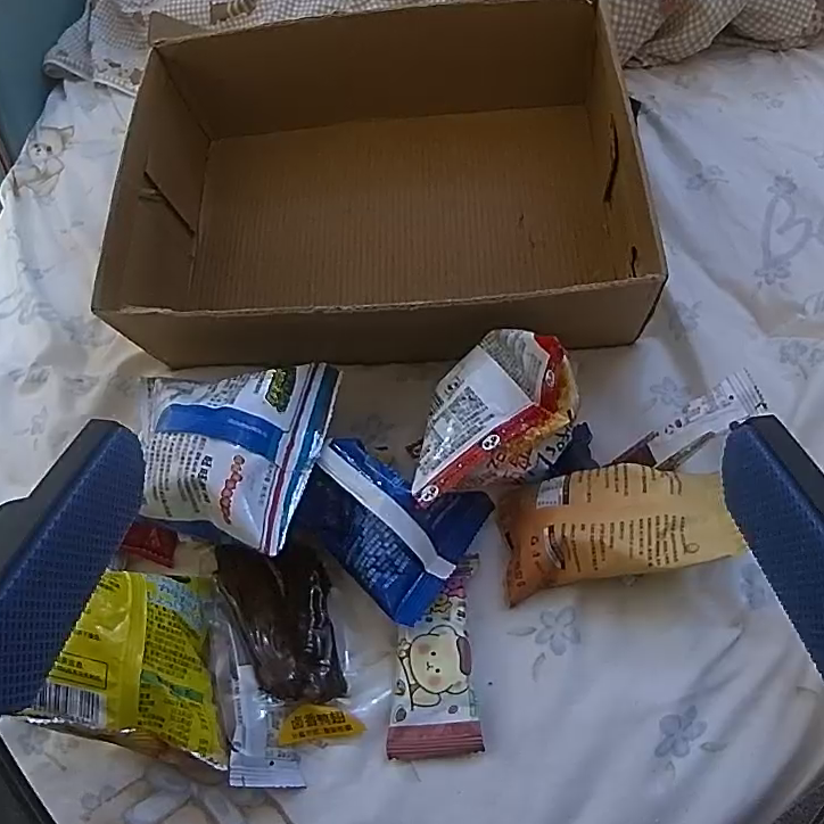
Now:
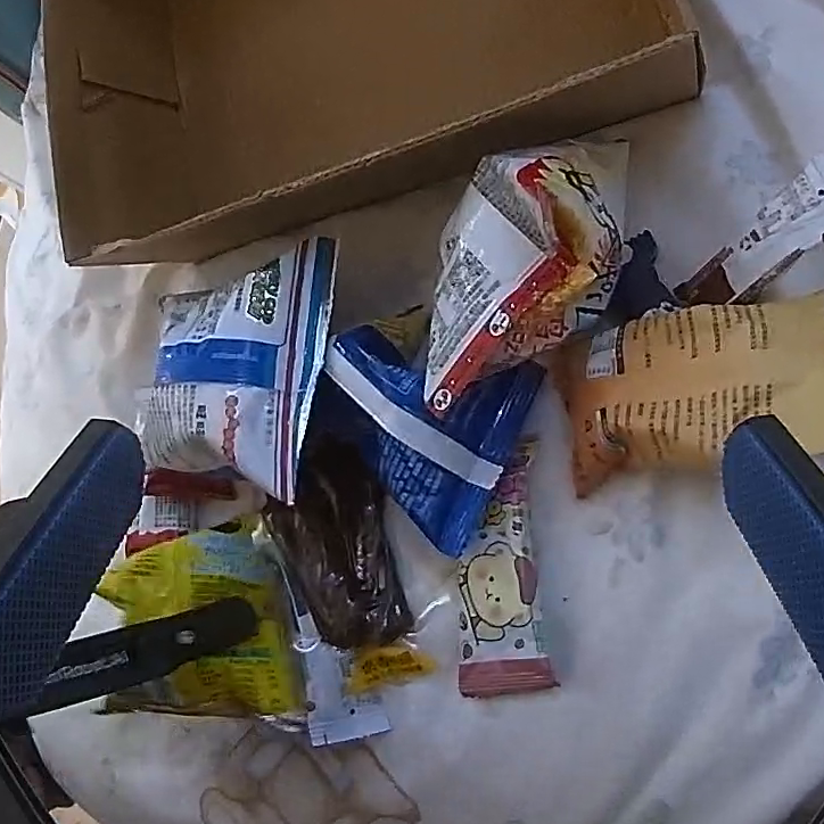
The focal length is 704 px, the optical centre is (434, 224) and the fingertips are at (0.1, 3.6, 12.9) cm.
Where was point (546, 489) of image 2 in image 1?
[480, 598]
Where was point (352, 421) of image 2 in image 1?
[317, 516]
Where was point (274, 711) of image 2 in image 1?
[201, 750]
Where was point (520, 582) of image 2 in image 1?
[460, 657]
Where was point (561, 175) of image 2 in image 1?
[561, 346]
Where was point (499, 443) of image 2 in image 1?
[454, 548]
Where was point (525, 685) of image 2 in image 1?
[452, 748]
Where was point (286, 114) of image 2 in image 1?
[297, 268]
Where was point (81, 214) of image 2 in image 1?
[113, 278]
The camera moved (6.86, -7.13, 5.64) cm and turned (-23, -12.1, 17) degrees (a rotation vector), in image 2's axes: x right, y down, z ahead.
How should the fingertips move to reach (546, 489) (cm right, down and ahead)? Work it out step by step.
Same point in image 1: (480, 598)
Lens distortion: too large to triangulate
Depth ≈ 23.7 cm
Right of the camera ≈ 4.0 cm
Down from the camera ≈ 9.5 cm
From the fingertips = (right, down, depth) - fingertips = (4.0, 9.5, 23.7) - (0.1, 3.6, 12.9) = (3.9, 5.9, 10.8) cm
If I closed now, would that point be between the fingertips? no
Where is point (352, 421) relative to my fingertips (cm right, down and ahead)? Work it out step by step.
Same point in image 1: (317, 516)
Lens distortion: too large to triangulate
Depth ≈ 27.2 cm
Right of the camera ≈ -3.3 cm
Down from the camera ≈ 7.9 cm
From the fingertips = (right, down, depth) - fingertips = (-3.3, 7.9, 27.2) - (0.1, 3.6, 12.9) = (-3.4, 4.3, 14.3) cm
If I closed now, would that point be between the fingertips? no
